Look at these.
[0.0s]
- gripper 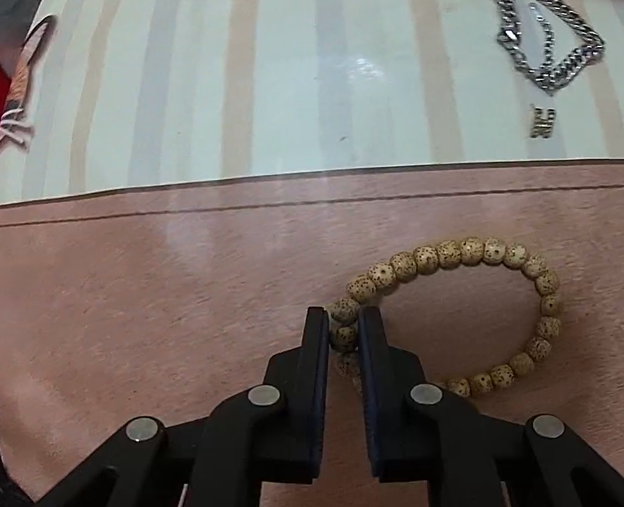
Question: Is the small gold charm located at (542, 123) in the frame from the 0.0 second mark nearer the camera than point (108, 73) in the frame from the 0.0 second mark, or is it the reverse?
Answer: The small gold charm located at (542, 123) in the frame from the 0.0 second mark.

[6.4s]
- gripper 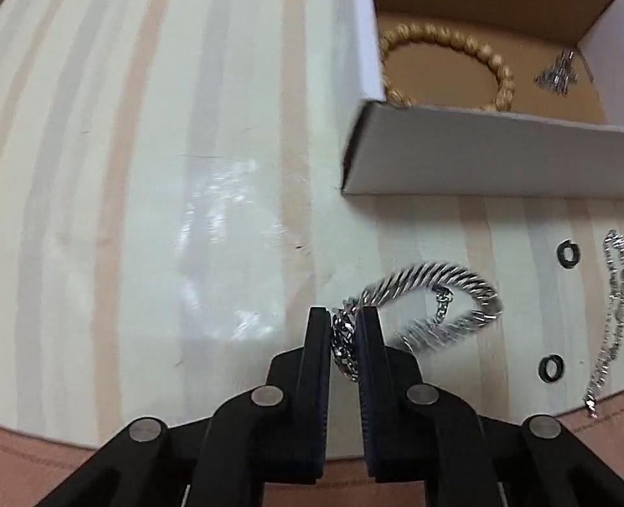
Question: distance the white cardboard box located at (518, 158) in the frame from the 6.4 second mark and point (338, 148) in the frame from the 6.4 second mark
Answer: About 0.079 meters.

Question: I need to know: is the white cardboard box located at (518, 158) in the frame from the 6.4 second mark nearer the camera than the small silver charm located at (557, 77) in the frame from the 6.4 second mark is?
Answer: Yes.

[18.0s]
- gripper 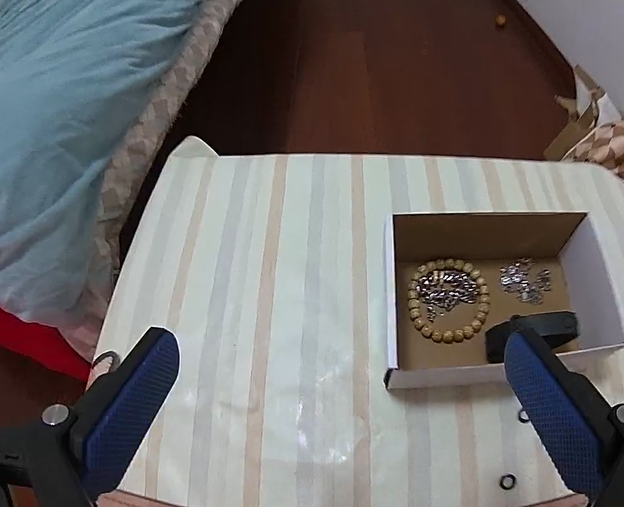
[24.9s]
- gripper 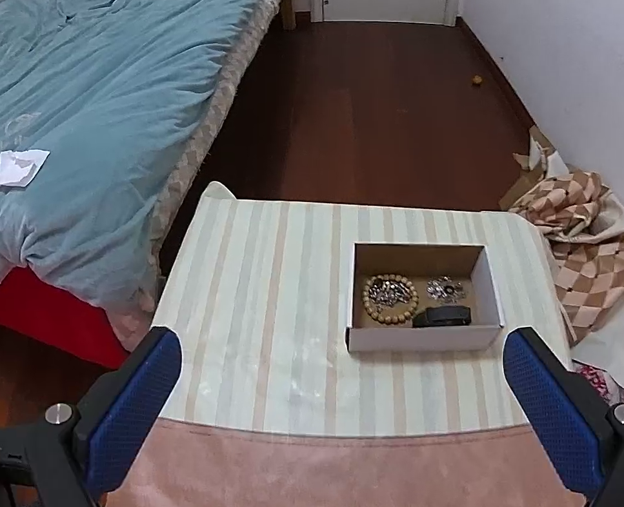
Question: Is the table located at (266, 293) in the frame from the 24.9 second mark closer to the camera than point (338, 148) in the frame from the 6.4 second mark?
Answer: No.

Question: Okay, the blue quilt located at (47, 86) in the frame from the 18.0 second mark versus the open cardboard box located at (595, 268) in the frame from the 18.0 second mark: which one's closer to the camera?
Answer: The open cardboard box.

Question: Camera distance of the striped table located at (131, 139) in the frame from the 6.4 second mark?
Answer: About 0.169 meters.

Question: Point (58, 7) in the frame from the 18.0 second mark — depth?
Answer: About 0.548 meters.

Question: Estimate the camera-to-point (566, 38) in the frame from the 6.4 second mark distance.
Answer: About 0.195 meters.

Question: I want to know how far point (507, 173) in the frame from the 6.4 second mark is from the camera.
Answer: About 0.144 meters.

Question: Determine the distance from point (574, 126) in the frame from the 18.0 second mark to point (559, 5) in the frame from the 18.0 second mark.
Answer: About 0.724 meters.

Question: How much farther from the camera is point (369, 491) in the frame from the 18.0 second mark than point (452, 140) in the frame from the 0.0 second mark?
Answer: 0.115 meters.

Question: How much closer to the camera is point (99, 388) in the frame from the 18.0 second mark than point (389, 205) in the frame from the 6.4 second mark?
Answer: 0.087 meters.

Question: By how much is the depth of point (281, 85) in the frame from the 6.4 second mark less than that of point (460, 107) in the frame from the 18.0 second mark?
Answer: 0.919 meters.

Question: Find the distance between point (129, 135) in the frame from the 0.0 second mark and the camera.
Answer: About 0.163 meters.

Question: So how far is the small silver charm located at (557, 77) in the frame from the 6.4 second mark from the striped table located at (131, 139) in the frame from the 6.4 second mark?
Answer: About 0.243 meters.

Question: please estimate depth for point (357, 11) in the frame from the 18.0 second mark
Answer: About 1.497 meters.

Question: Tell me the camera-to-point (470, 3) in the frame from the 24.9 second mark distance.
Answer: About 1.859 meters.

